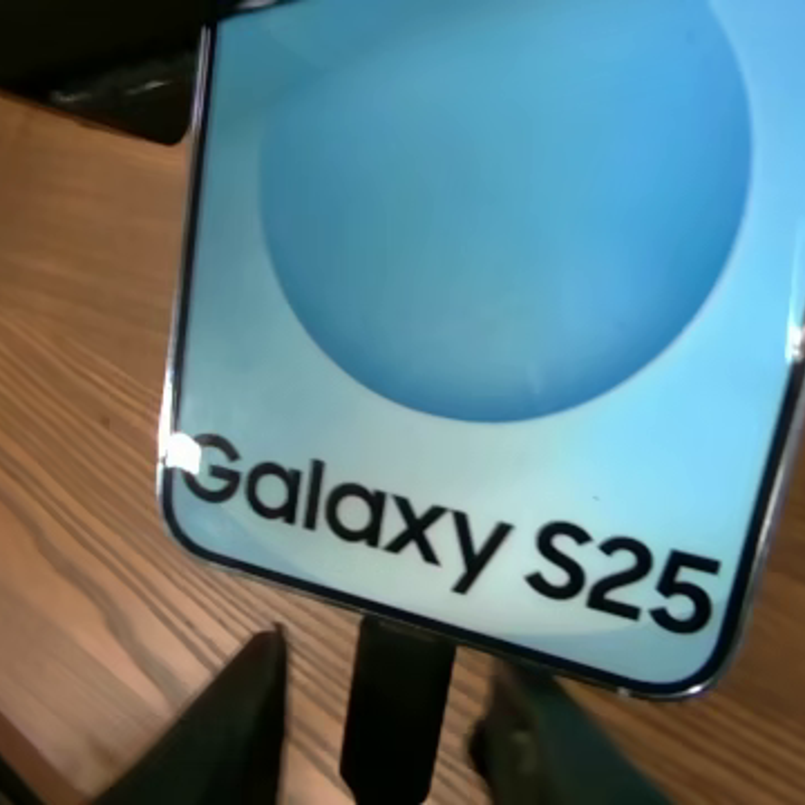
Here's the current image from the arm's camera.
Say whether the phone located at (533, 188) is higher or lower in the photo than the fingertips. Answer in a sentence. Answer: The phone located at (533, 188) is higher in the photo.
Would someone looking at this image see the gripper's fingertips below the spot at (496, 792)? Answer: No.
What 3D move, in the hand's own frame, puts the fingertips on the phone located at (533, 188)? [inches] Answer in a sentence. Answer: Measured from the fingertips in the tool frame, the phone located at (533, 188) lies 0.6 inches right, 2.4 inches up and 0.2 inches forward.
